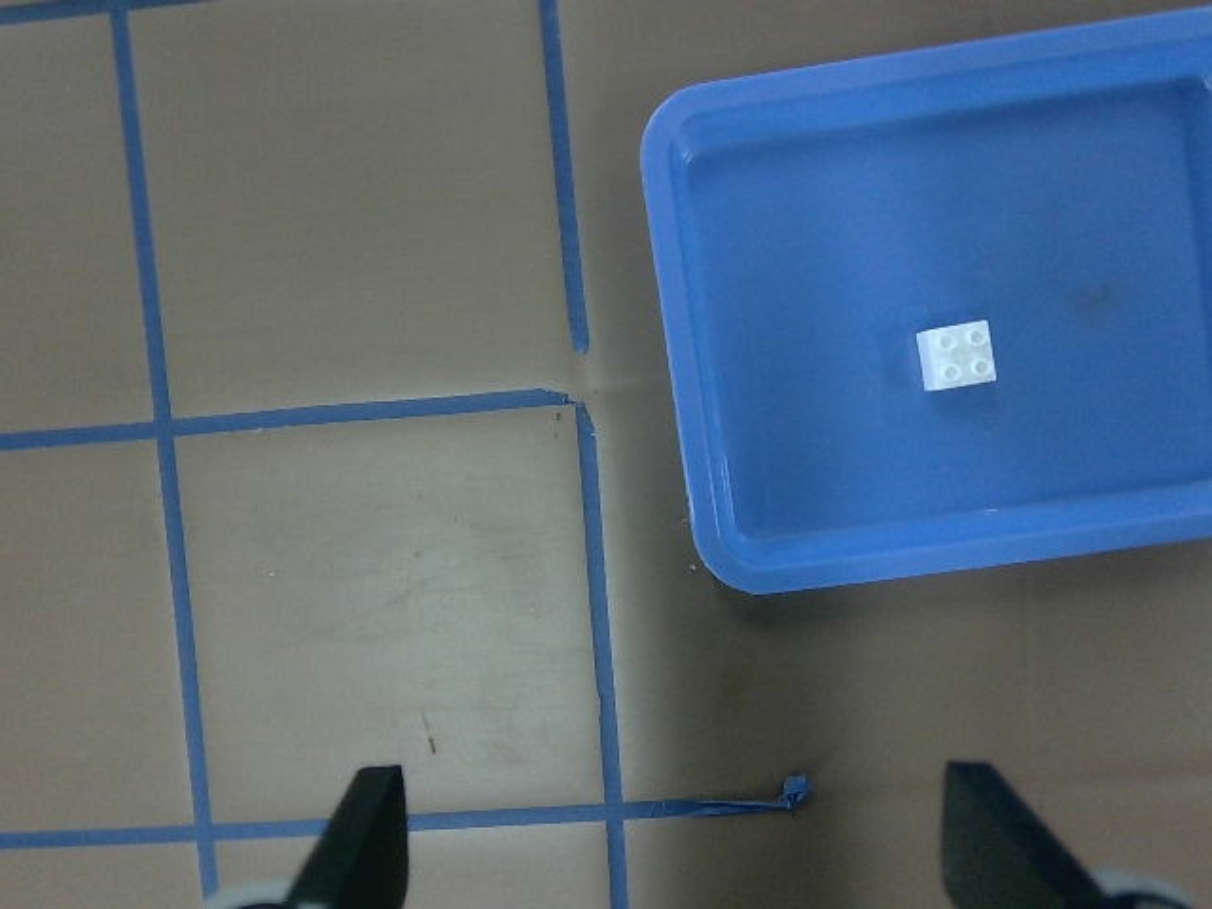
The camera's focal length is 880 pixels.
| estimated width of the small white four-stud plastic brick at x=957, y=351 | 3.6cm |
